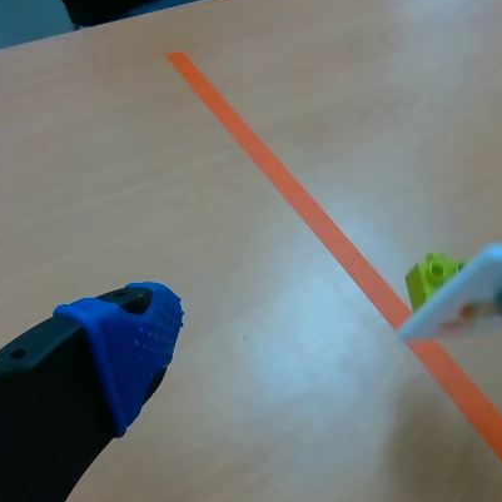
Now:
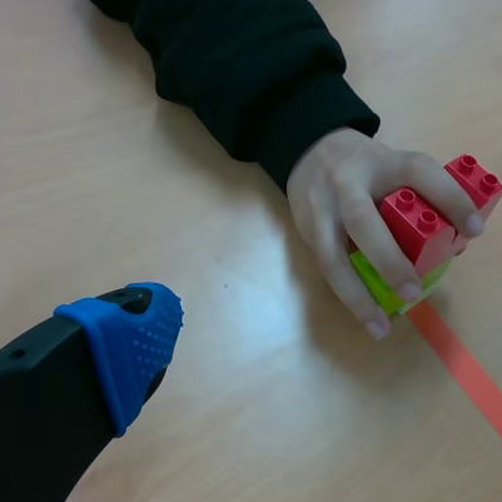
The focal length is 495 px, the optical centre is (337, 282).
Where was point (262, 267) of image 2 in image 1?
[279, 318]
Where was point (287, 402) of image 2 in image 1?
[305, 450]
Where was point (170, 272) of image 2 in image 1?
[195, 325]
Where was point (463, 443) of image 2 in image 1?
[479, 487]
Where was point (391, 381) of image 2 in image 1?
[405, 425]
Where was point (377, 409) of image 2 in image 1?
[392, 455]
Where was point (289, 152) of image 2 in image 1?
moved
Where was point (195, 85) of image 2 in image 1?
moved
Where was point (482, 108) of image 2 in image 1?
[490, 148]
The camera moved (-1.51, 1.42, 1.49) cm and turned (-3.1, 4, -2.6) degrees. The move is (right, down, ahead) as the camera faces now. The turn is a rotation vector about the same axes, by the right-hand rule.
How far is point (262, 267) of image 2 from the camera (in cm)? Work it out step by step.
Same point in image 1: (279, 318)
Lens distortion: small
Corrected for the turn = (279, 318) rotated by (3.1, -4, 2.6) degrees = (243, 288)
Parallax in y = 288 - 267 = 21 px
Pixels from centre = 288 - 282 = 6 px
Depth = (focal length × move down - pixels from centre × move ahead) / parallax = (495 × 1.42 - 6 × 1.49) / 21 = (702.9 - 8.94) / 21 = 693.96 / 21 = 33.0 cm
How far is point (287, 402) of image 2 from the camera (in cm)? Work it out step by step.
Same point in image 1: (305, 450)
Lens distortion: small
Corrected for the turn = (305, 450) rotated by (3.1, -4, 2.6) degrees = (264, 419)
Parallax in x = 264 - 287 = -23 px
Pixels from centre = 264 - 337 = -73 px
Depth = (focal length × move right - pixels from centre × move ahead) / parallax = (495 × (-1.51) - (-73) × 1.49) / (-23) = (-747.45 - (-108.77)) / (-23) = -638.68 / (-23) = 27.8 cm
